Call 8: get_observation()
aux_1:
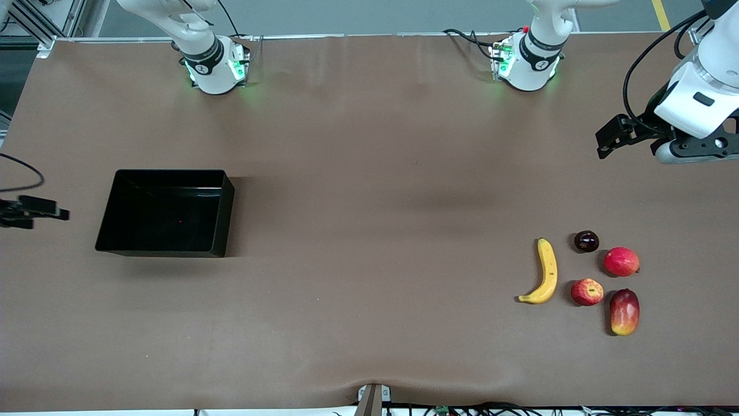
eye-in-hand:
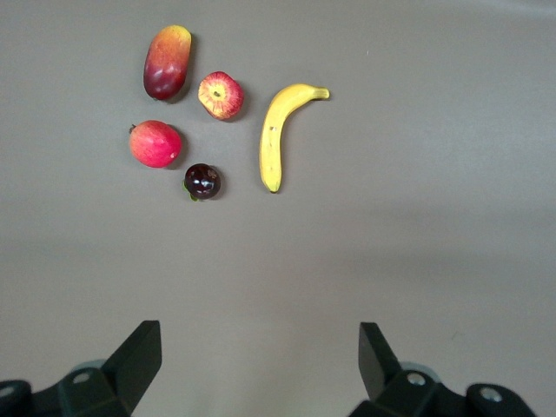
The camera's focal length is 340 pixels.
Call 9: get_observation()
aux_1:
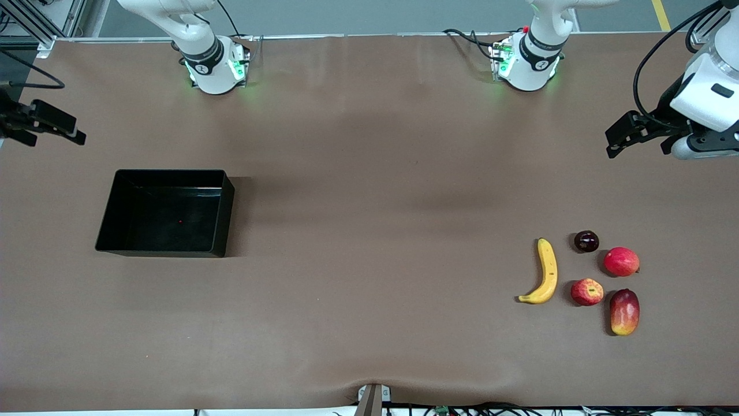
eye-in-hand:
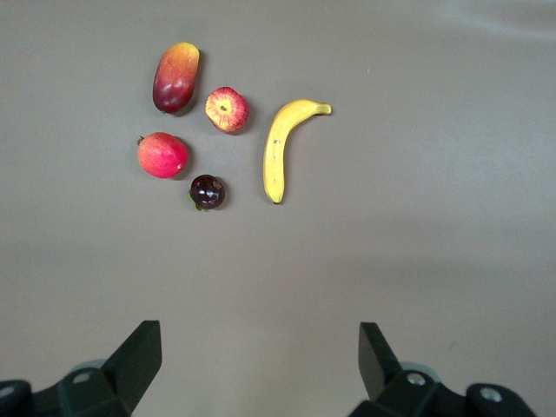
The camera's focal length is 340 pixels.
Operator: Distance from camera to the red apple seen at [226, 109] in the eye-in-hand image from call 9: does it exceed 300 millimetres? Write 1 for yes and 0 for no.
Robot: 1
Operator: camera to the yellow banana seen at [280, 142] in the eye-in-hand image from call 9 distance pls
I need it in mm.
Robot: I'd say 566 millimetres.
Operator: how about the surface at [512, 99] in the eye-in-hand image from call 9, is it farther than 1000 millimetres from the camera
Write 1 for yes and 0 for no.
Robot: 0
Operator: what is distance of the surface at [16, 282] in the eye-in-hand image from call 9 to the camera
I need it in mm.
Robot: 653 millimetres from the camera.
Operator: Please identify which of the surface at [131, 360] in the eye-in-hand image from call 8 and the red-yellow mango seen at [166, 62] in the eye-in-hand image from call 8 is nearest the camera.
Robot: Looks like the surface at [131, 360] in the eye-in-hand image from call 8.
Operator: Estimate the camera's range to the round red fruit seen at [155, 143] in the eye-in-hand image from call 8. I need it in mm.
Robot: The round red fruit seen at [155, 143] in the eye-in-hand image from call 8 sits about 531 millimetres away.
